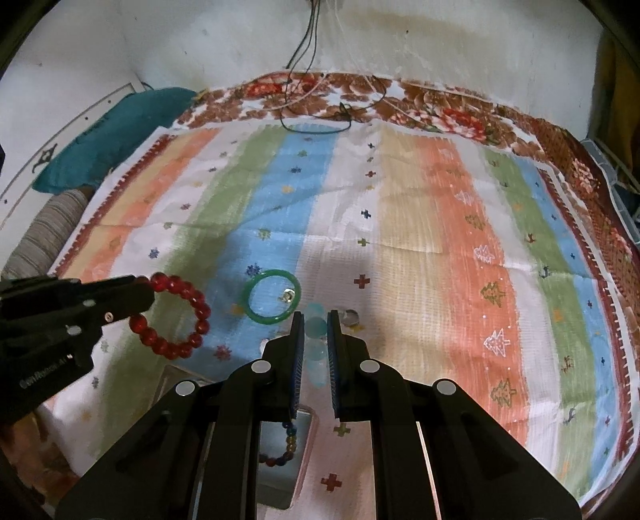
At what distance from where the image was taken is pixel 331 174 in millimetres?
428

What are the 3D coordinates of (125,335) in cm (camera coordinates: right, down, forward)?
(-26.5, 10.1, 24.7)

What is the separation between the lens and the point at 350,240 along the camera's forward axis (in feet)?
1.084

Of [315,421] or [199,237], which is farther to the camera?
[199,237]

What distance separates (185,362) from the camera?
0.780ft

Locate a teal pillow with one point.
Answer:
[116,132]

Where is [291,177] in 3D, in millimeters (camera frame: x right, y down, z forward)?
(-51, -154, 430)

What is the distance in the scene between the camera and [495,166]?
455mm

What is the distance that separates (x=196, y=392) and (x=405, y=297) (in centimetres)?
25.7

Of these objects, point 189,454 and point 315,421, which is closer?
point 189,454

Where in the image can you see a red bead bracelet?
(176, 316)

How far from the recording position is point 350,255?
12.42 inches

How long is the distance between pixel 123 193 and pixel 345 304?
23.83 inches

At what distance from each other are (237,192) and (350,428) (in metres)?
0.399

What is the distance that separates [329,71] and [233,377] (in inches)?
36.97

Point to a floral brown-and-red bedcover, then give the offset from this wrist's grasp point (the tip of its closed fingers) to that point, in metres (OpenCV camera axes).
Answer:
(440,108), offset (0.370, -0.505, 0.451)

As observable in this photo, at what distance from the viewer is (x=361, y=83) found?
65.2 centimetres

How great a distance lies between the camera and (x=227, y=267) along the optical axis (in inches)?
12.55

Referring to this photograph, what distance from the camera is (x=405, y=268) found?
299 mm

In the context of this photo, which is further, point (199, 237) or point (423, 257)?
point (199, 237)
